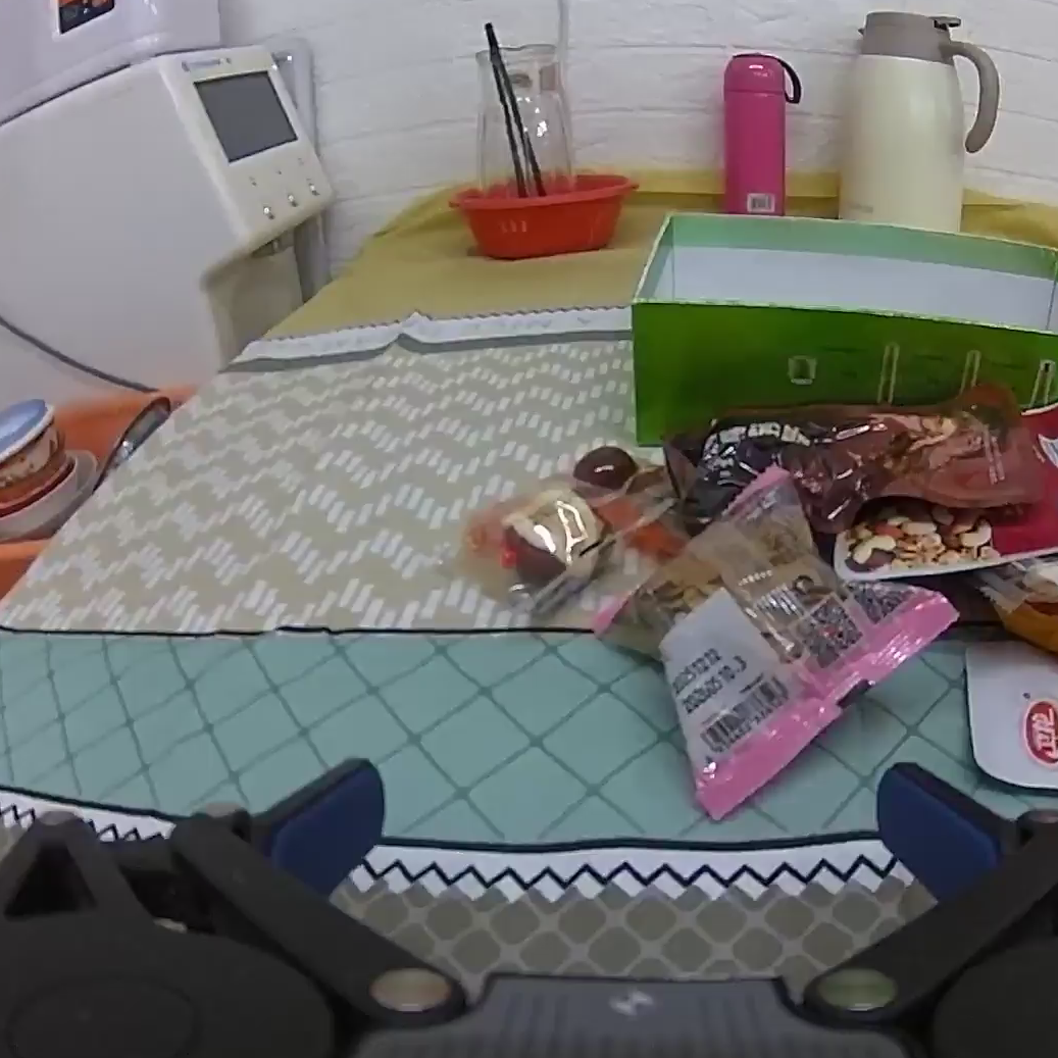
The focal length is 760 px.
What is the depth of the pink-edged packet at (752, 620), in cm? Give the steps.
Real span: about 5.9 cm
Edges: (696, 555), (838, 719)
Span in the image = sqrt((838 - 696)^2 + (719 - 555)^2) = 217 px
Distance from the camera = focal length * real span / span in the image = 760 * 5.9 / 217 = 20.7 cm
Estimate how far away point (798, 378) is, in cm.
31.6
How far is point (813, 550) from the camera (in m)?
0.215
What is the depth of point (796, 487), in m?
0.255
